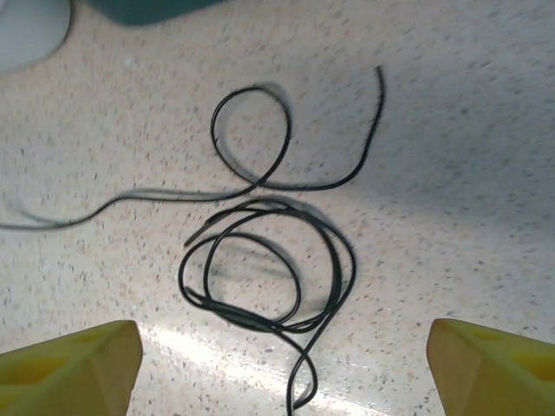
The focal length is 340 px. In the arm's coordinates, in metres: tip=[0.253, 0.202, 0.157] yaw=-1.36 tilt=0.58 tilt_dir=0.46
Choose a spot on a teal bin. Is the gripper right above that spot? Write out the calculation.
Teal bin: pixel (143, 15)
Spot straight below the gripper: (317, 281)
Gap right in the image ≈ -0.117 m
Gap up in the image ≈ 0.192 m
Image right, in the arm's axes = (cos(yaw), sin(yaw)) = (cos(-1.36), sin(-1.36)) = (0.209, -0.978)
Image up, in the arm's axes = (-sin(yaw), cos(yaw)) = (0.978, 0.209)
Move = gap right × image right + gap up × image up = -0.117 × (0.209, -0.978) + 0.192 × (0.978, 0.209) = (0.163, 0.155) m
Goal = tip + move = (0.253, 0.202) + (0.163, 0.155) = (0.416, 0.357) m
Length of the move = √(0.163² + 0.155²) = 0.225 m
Lined up (within 0.02 m)? 0.225 ≥ 0.02, so no
